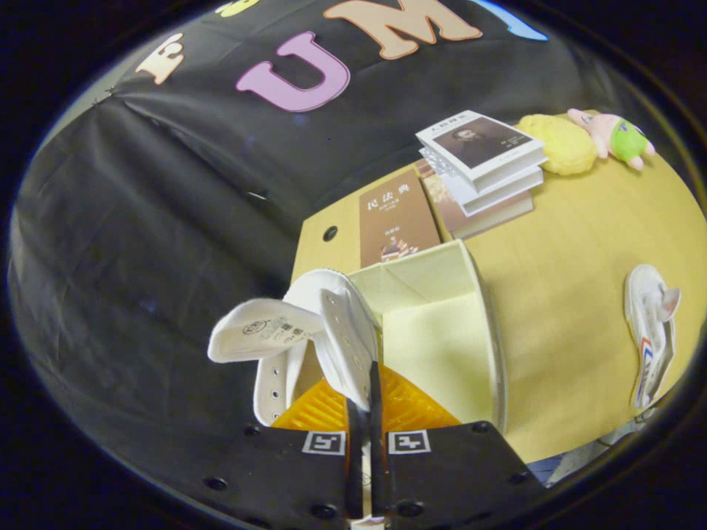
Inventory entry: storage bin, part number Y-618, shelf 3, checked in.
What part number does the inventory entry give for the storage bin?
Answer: Y-618
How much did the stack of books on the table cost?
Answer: I can't tell the price of the books from the photo.
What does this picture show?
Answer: A fisheye view of a gripper with a white shoe over a tan table that also holds an open cream box, books, plush toys and another white shoe, with a black cloth and colourful letters behind.
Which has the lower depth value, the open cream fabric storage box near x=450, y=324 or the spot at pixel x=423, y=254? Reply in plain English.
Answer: The spot at pixel x=423, y=254, I think.
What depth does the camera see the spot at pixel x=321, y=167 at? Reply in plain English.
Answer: Its depth is about 32.6 inches.
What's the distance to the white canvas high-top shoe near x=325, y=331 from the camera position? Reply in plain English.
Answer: 4.7 inches from the camera.
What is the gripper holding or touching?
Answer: It is holding a white shoe.
